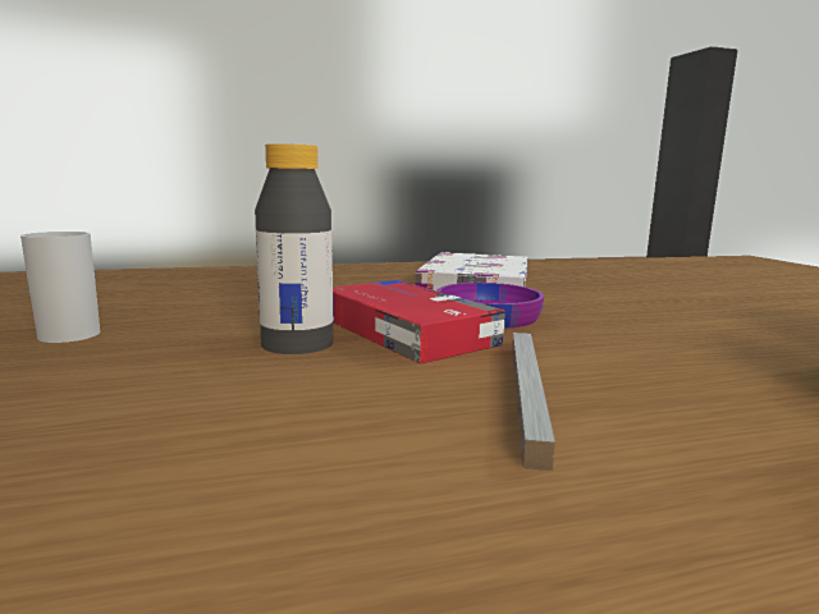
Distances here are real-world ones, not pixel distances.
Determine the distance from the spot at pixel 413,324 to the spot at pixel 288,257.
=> 81 mm.
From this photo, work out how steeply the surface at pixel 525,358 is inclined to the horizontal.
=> 0°.
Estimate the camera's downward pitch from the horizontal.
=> 14°.
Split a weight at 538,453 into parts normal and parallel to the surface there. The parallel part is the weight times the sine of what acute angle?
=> 90°.
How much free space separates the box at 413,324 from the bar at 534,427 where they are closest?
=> 11 mm.
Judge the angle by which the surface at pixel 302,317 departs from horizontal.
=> 90°.
